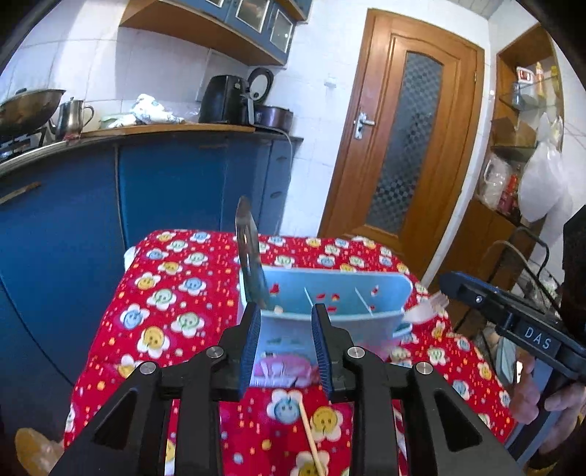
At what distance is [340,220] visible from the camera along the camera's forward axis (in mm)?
1502

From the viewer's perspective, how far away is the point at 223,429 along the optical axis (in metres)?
0.15

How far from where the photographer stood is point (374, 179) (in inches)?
51.82

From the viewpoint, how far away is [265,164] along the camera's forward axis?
112.6 cm

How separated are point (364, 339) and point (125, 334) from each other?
26.5cm

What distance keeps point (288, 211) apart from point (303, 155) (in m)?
0.43

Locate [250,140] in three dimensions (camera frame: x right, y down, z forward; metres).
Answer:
(-0.165, -0.482, 0.900)

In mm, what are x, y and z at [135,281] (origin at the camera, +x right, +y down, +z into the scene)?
(-226, 46, 279)

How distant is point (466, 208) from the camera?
1.08 meters

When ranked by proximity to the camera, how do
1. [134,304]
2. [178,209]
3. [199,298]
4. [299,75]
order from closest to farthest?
[134,304], [199,298], [178,209], [299,75]

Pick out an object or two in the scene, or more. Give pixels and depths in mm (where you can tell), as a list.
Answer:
- wooden chopstick (310, 436): 159 mm
- wooden door (403, 154): 1190 mm
- white fork (425, 311): 217 mm
- metal knife (251, 260): 184 mm
- light blue utensil holder (330, 304)
- red flowered tablecloth (172, 311): 259 mm

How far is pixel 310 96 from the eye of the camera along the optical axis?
4.103 ft

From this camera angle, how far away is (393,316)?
182 millimetres

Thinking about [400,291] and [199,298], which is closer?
[400,291]

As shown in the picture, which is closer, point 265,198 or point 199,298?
point 199,298

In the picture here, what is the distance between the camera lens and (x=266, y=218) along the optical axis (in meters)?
1.41

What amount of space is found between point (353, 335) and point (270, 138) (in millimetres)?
1089

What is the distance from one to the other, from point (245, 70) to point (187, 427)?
1.81 metres
